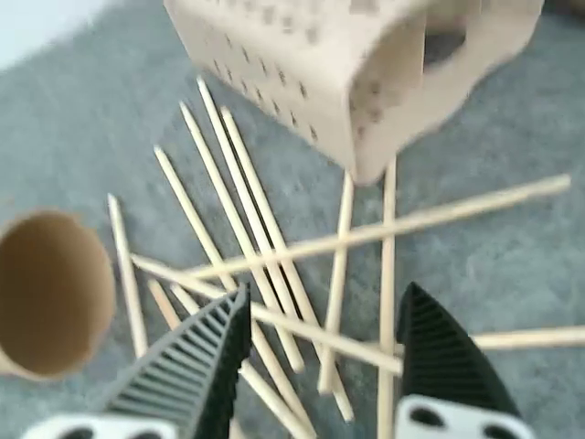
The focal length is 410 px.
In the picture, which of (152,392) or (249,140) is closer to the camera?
(152,392)

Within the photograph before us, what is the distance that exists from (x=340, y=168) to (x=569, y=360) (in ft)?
0.416

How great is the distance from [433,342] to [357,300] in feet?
0.266

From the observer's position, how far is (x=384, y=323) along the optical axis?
172 mm

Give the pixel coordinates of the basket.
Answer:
(302,54)

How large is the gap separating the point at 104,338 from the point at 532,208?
20.6 cm

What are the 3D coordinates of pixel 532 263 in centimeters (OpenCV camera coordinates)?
(10.3, 1.9, 17.3)

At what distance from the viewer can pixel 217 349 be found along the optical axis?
0.316 feet

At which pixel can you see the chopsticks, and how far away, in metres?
(275, 273), 0.193 metres

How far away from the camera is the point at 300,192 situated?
0.214 meters

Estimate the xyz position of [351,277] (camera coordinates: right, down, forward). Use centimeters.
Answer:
(3.0, 2.6, 18.4)

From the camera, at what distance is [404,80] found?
0.217 metres

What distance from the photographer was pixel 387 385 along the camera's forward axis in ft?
0.526

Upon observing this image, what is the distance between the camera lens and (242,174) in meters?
0.228

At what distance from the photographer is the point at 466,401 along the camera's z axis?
0.260 ft

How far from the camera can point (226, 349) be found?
0.097 meters

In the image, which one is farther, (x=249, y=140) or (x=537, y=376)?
(x=249, y=140)

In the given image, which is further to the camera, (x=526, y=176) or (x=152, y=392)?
(x=526, y=176)

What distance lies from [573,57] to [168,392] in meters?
0.239
